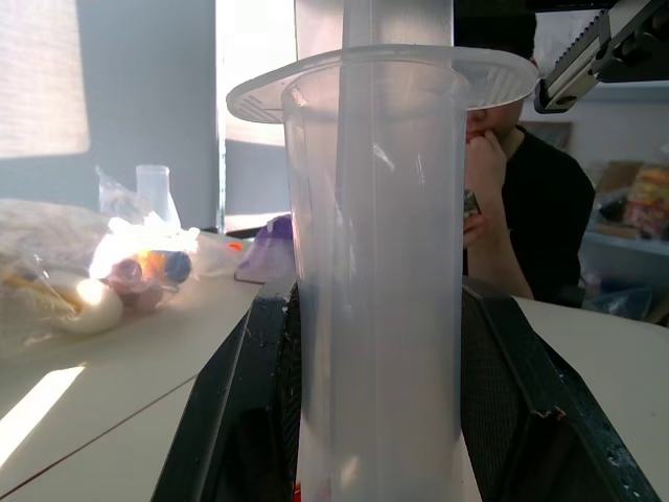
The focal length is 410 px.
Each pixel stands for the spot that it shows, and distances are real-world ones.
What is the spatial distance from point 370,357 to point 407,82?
51mm

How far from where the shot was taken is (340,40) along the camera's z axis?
0.082 meters

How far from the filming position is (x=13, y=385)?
1.031 ft

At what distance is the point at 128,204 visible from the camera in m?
0.545

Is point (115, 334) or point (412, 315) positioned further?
point (115, 334)

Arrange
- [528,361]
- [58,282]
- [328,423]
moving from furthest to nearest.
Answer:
[58,282], [328,423], [528,361]

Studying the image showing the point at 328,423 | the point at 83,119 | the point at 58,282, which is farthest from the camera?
the point at 83,119

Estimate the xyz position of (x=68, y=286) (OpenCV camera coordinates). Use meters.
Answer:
(-0.245, 0.029, 0.375)

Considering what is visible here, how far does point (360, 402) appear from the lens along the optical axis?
0.264 feet

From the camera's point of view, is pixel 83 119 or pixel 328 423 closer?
pixel 328 423

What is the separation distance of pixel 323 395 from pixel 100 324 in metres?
0.367

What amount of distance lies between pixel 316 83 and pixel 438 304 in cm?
4.8

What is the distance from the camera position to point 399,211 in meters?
0.076

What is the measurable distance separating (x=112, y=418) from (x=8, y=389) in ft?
0.318

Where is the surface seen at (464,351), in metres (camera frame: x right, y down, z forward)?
(0.026, 0.020, 0.084)

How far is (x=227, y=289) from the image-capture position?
0.533 m

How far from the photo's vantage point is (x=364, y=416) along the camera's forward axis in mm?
81

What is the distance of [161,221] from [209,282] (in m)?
0.116

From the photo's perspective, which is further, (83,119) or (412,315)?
(83,119)

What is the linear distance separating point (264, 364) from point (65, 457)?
0.865 feet

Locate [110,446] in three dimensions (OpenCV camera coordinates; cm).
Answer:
(-14.4, 12.3, 26.1)

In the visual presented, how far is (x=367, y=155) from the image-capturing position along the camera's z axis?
75 mm

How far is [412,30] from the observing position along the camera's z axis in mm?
80
